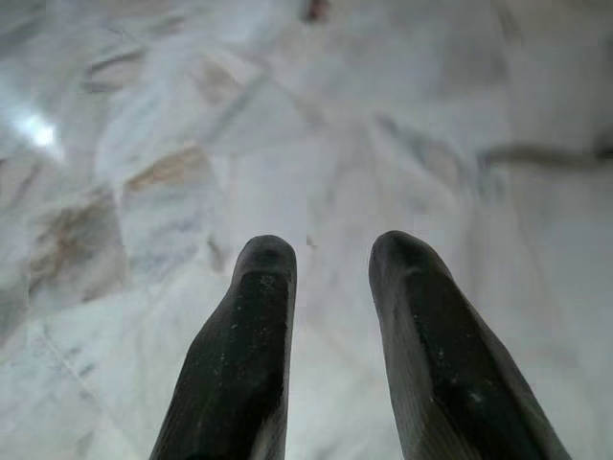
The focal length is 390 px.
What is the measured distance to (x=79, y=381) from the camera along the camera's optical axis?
91.9cm

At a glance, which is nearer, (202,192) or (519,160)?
(519,160)

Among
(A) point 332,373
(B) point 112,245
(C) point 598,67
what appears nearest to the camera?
(A) point 332,373

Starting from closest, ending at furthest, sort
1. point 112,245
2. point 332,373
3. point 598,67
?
point 332,373, point 598,67, point 112,245

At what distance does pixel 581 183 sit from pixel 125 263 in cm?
112.5

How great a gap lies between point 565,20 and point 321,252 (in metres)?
0.88

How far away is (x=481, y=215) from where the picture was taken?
0.85 m

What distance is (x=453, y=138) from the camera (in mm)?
937

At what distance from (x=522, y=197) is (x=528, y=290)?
204mm

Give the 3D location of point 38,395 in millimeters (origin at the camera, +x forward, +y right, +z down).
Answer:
(937, -658, 404)

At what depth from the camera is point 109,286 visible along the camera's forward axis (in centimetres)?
102.7

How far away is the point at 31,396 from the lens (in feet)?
3.09

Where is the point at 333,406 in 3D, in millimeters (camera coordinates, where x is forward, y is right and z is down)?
(739, 46, 339)

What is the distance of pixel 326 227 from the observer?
91.9 cm

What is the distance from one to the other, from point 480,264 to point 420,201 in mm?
186

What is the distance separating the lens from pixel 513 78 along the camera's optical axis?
3.181 ft

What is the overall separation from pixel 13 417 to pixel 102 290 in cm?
34.4

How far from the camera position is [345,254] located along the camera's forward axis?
876 millimetres

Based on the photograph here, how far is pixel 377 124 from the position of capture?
1.02 metres

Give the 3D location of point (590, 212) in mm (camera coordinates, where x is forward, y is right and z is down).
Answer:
(818, 595, -36)

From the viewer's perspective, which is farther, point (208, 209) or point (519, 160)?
point (208, 209)

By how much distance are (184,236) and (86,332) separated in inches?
13.41

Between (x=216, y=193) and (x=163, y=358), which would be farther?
(x=216, y=193)
